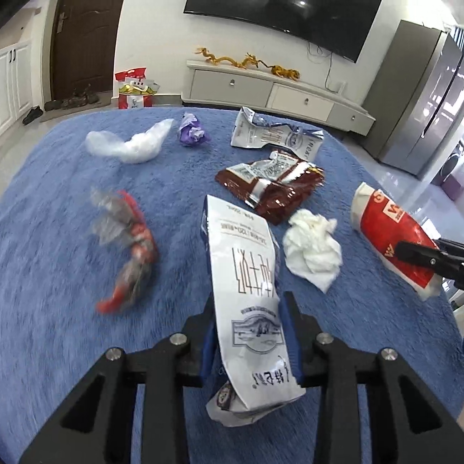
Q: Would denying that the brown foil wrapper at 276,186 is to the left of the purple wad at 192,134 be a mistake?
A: No
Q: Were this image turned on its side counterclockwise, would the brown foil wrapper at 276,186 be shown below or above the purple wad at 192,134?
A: Above
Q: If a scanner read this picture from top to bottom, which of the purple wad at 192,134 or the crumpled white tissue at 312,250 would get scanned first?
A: The purple wad
